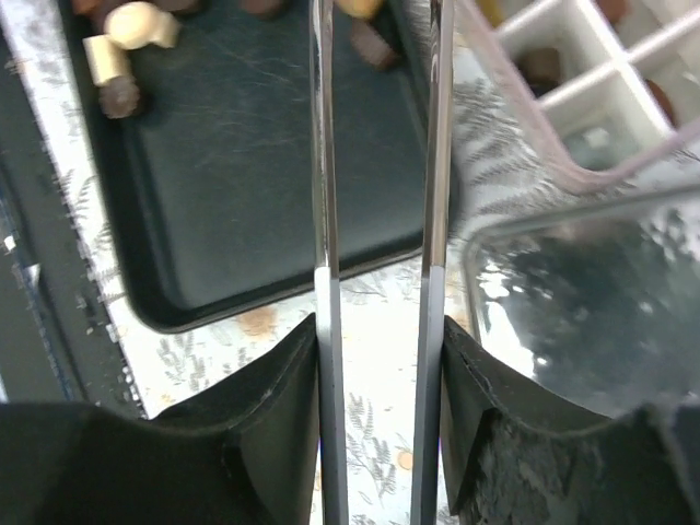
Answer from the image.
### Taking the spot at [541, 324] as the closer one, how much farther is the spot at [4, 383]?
136 millimetres.

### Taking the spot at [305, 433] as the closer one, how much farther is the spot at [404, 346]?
197 millimetres.

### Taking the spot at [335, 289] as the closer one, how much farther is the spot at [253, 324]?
213 millimetres.

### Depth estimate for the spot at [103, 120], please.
358 millimetres.

